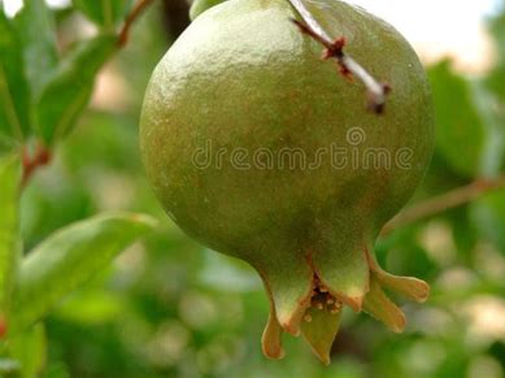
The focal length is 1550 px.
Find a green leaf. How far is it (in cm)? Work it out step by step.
Location: (72, 261)
Edge pixels: (12, 317), (142, 214)
Size in pixels = √((142 - 12)² + (317 - 214)²) = 166 px
Actual size ≈ 4.2 cm
Depth = focal length × actual size / size in pixels = 1550 × 4.2 / 166 = 39.2 cm
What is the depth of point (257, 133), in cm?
31.0
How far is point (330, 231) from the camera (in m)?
0.326
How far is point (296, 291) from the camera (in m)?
0.331
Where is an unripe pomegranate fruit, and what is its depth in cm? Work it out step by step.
Location: (291, 155)
Edge pixels: (234, 1), (327, 360)
Size in pixels = √((327 - 234)² + (360 - 1)²) = 371 px
Actual size ≈ 7.6 cm
Depth = focal length × actual size / size in pixels = 1550 × 7.6 / 371 = 31.8 cm
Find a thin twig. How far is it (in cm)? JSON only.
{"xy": [140, 7], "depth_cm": 42.9}
